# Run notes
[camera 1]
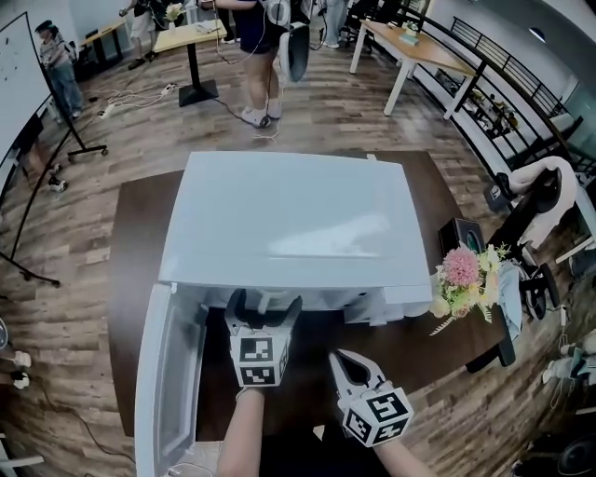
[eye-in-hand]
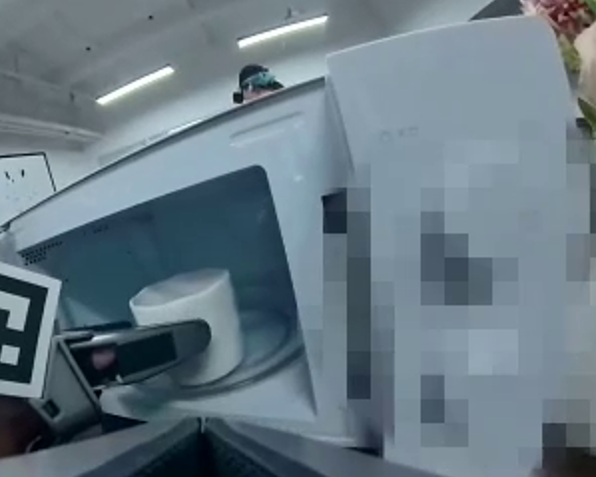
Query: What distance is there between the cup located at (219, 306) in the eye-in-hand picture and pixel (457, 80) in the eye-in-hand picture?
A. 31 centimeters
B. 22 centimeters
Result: B
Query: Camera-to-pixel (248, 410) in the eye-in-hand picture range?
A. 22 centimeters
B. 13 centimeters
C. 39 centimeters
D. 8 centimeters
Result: A
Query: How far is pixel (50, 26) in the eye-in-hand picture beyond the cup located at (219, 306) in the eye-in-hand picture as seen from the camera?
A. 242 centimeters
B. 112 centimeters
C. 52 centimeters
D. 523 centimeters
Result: A
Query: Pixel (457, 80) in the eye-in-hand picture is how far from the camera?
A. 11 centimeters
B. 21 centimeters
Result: A
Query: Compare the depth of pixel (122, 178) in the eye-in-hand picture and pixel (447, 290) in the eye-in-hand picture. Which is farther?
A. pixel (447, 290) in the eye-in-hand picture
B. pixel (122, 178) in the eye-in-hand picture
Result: B
